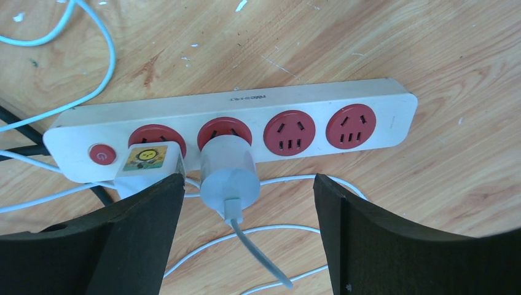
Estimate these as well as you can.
**Question:** Say someone nudges the red switch at [102, 153] straight toward the middle of the picture. Would it slide left or right?
**Answer:** Right.

**Question:** If I poke the yellow sticker at [145, 157] on its right side, will it slide toward the centre of the photo?
**Answer:** No.

**Question:** Which side of the image is free of the red switch at [102, 153], left or right?
**Answer:** Right.

